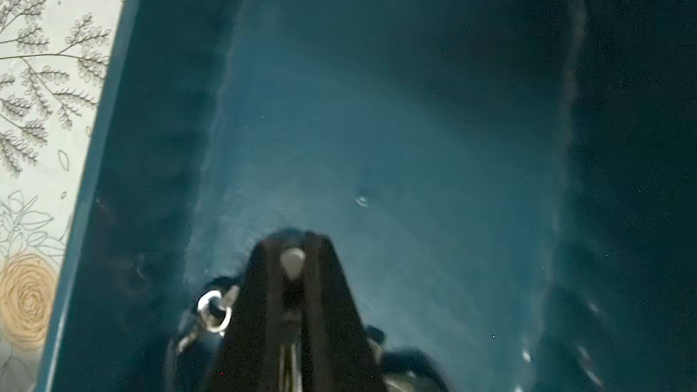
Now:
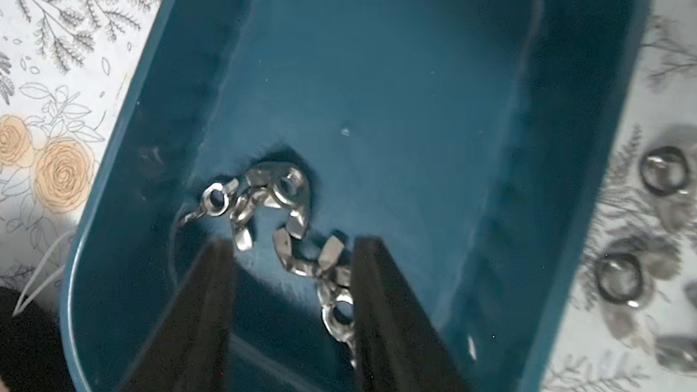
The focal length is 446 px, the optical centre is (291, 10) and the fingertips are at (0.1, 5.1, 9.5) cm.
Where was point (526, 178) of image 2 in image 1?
[602, 232]
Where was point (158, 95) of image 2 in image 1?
[128, 189]
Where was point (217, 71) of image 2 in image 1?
[196, 149]
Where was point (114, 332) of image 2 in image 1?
out of view
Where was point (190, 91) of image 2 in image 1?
[167, 180]
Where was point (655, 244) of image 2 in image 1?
out of view
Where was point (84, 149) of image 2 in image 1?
[51, 266]
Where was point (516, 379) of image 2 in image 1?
out of view
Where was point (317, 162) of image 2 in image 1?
[333, 244]
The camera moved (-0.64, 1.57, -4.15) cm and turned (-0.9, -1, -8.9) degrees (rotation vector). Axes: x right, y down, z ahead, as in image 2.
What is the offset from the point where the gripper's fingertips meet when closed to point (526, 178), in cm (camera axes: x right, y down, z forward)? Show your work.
Match in image 1: (602, 232)
Lens distortion: small
Without the rotation = (602, 232) rotated by (0.9, 1, 8.9) degrees = (573, 272)
Shift in y = 272 − 178 = 94 px
Pixels from centre = 272 − 10 = 262 px
Depth = (focal length × move down − pixels from centre × move ahead) / shift = (446 × 1.57 − 262 × (-4.15)) / 94 = (700.22 − (-1087.3)) / 94 = 1787.52 / 94 = 19.0 cm
Right of the camera ≈ 10.0 cm
Down from the camera ≈ 6.7 cm
From the fingertips = (right, down, depth) − fingertips = (10.0, 6.7, 19.0) − (0.1, 5.1, 9.5) = (9.9, 1.6, 9.5) cm
Would the fingertips close on that exact spot? no
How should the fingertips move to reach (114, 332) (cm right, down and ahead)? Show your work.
Match in image 1: out of view, so can't triangulate
Depth by eye ≈ 18.3 cm
Right of the camera ≈ -7.3 cm
Down from the camera ≈ 12.4 cm
From the fingertips = (right, down, depth) − fingertips = (-7.3, 12.4, 18.3) − (0.1, 5.1, 9.5) = (-7.4, 7.3, 8.8) cm
Would the fingertips close on that exact spot? no
